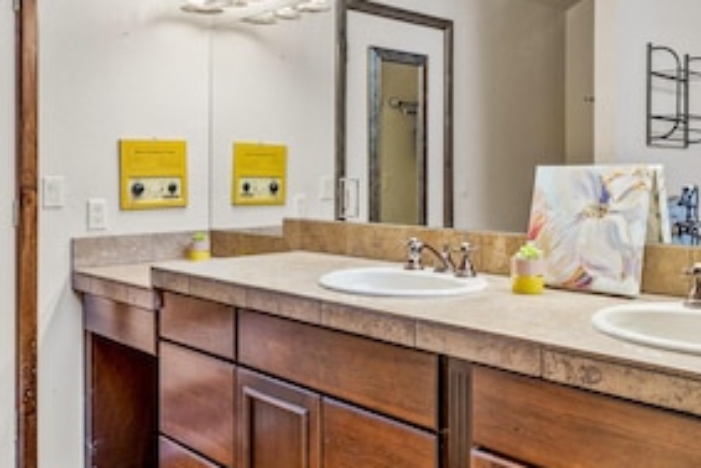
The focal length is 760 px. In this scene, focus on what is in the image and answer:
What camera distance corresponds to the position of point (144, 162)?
3.11 meters

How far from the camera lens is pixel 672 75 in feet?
5.79

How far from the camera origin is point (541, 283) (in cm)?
187

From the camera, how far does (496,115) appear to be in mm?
2251

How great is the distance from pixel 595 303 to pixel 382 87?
1.24 meters

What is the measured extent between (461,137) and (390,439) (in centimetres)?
108

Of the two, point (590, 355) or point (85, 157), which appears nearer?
point (590, 355)

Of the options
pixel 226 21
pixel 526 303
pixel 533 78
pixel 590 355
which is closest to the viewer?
pixel 590 355

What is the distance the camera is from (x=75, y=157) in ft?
9.64

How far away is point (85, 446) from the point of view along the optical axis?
3.06 m

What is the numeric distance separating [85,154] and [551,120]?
1.79 m

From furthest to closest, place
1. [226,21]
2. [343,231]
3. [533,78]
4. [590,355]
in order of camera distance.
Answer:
[226,21], [343,231], [533,78], [590,355]

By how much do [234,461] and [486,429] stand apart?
2.99ft

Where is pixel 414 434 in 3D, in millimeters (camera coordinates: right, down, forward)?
(139, 410, 1584)

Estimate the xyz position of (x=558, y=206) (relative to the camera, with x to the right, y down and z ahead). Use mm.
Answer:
(559, -75, 1969)

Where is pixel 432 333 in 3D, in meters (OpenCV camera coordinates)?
(0.17, 0.19, 1.51)

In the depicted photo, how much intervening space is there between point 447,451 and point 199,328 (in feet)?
3.14

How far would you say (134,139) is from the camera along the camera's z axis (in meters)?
3.08

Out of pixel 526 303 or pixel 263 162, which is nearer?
pixel 526 303

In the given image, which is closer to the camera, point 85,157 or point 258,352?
point 258,352

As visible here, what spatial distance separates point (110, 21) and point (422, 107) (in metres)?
1.31

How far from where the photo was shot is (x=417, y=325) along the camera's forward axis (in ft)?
5.08

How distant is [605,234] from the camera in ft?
6.06
